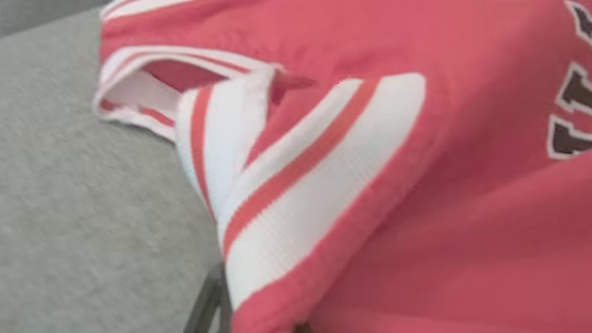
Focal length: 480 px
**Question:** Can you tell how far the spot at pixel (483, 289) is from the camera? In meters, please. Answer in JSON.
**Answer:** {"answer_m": 0.106}

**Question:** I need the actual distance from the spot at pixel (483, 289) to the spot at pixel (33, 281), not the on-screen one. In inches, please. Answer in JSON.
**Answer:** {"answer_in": 4.3}

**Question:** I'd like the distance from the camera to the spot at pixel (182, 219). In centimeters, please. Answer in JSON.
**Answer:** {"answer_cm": 12.9}

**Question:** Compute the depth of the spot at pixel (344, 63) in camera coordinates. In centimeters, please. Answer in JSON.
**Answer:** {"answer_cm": 16.8}

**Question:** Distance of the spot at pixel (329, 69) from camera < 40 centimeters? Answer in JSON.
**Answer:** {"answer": true}

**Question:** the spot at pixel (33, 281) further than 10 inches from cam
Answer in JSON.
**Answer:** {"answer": false}

